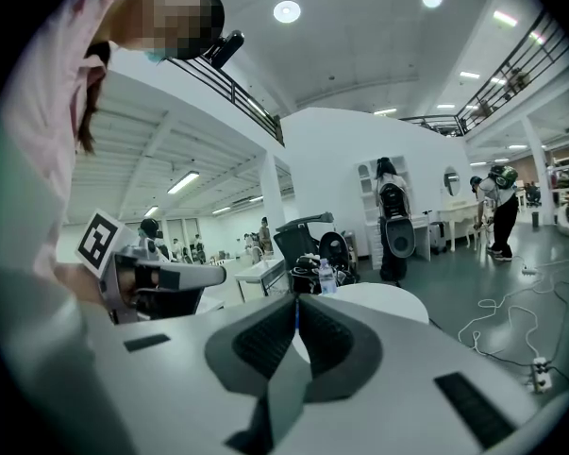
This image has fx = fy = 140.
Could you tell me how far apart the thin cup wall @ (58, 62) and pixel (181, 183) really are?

Can't see any thin cup wall

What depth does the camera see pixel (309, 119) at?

Approximately 2.71 m

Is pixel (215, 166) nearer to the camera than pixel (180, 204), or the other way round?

Pixel (215, 166)

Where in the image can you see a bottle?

(326, 276)

